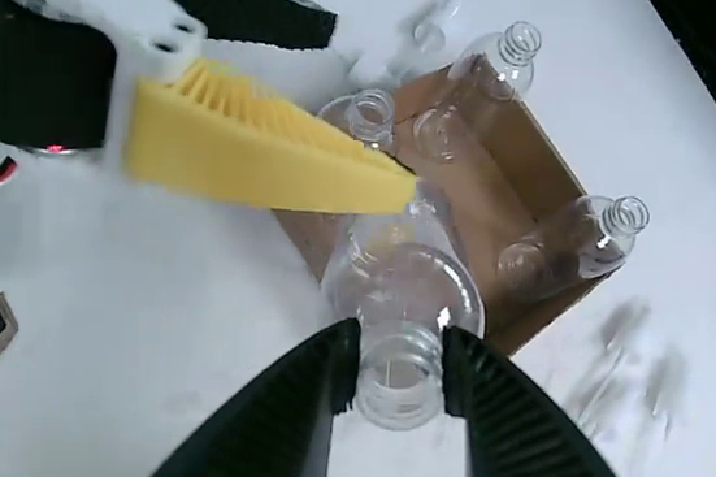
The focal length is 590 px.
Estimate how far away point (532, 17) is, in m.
0.48
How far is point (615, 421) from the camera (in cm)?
37.7
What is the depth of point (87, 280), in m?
0.30
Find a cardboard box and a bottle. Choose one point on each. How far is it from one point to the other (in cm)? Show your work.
Cardboard box: pixel (512, 180), depth ≈ 40.0 cm
Bottle: pixel (585, 242), depth ≈ 30.1 cm
Gap across the image ≈ 4.9 cm
Depth gap = 40.0 − 30.1 = 9.9 cm
Straight-line distance = √(gap across the image² + depth gap²) = √(4.9² + 9.9²) = 11.0 cm
